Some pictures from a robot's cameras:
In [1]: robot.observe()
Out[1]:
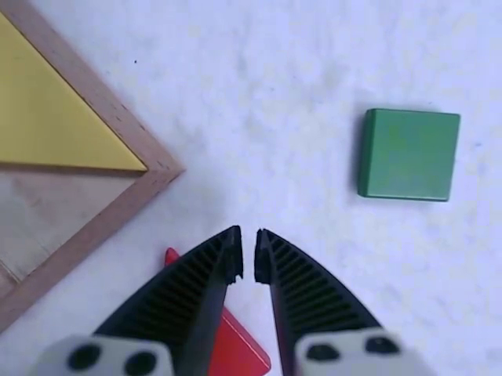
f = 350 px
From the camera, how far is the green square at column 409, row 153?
Approx. 13.8 centimetres.
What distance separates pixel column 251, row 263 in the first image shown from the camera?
Approx. 15.3 centimetres.
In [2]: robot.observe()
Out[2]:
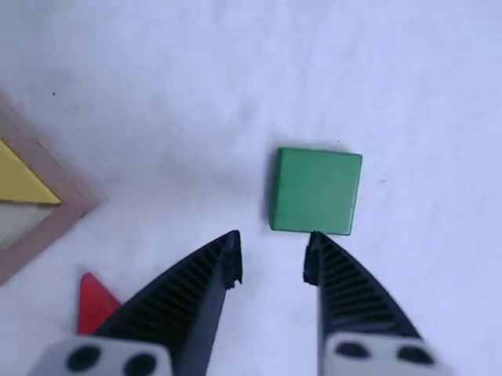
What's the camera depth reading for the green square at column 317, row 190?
Approx. 14.5 centimetres.
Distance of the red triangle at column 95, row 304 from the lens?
Approx. 15.2 centimetres.
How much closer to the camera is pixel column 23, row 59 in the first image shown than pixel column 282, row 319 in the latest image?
4.0 centimetres.
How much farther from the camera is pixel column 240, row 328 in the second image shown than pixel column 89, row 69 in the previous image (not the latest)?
3.7 centimetres.
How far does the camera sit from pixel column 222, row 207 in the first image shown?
Approx. 14.8 centimetres.
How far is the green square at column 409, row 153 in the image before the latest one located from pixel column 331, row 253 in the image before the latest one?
Approx. 5.2 centimetres.
